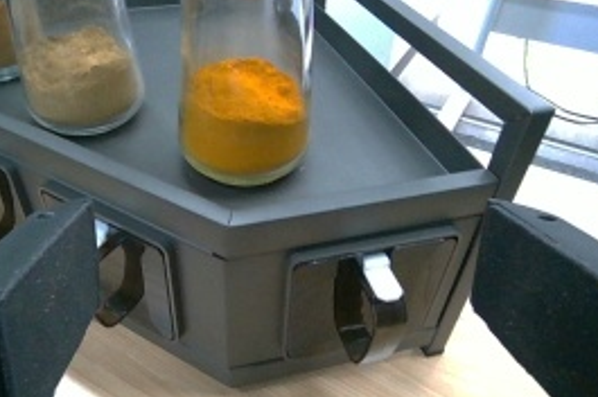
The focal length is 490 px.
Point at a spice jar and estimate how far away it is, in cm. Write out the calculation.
Location: (82, 80)
Opposite edges: (13, 37), (126, 14)
Size in the image = sqrt((126 - 13)^2 + (37 - 14)^2) = 115 px
Actual size: about 5.1 cm
Depth = focal length * actual size / size in the image = 490 * 5.1 / 115 = 21.7 cm
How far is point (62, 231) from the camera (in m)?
0.08
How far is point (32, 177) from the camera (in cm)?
23.0
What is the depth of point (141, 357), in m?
0.27
